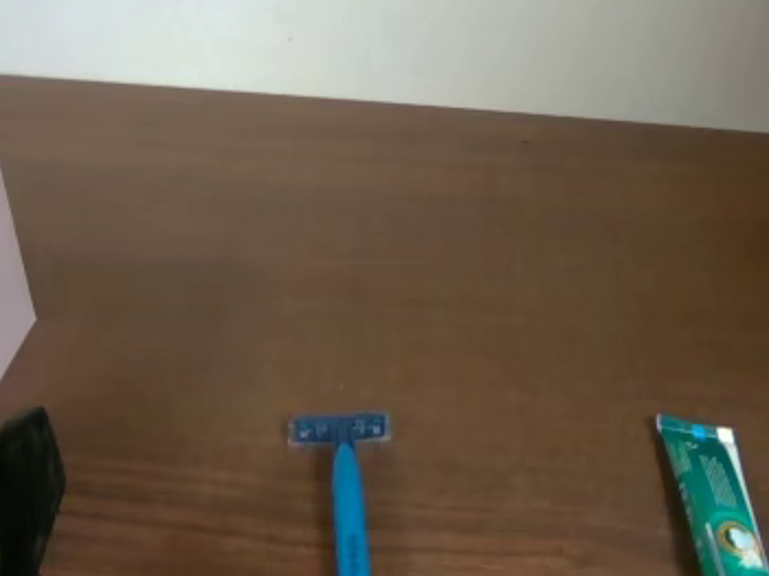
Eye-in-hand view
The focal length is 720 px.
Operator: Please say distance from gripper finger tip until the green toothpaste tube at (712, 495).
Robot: About 23.7 cm
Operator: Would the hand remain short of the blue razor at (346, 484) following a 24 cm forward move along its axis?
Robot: Nope
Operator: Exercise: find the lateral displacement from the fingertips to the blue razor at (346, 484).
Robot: 2.2 cm to the left
